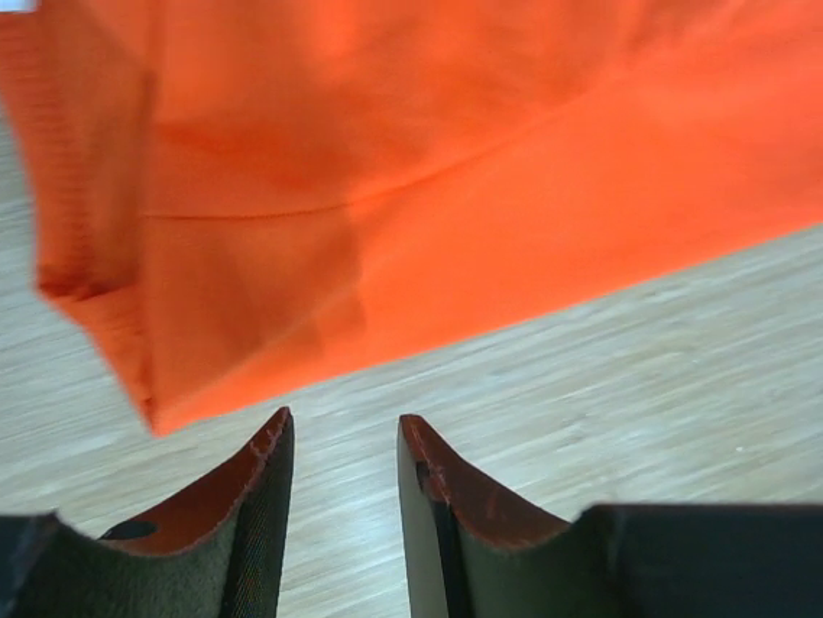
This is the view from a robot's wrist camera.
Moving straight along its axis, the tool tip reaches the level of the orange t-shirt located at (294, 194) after 5.5 centimetres.
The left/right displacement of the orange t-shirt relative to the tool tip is 1.5 centimetres left.
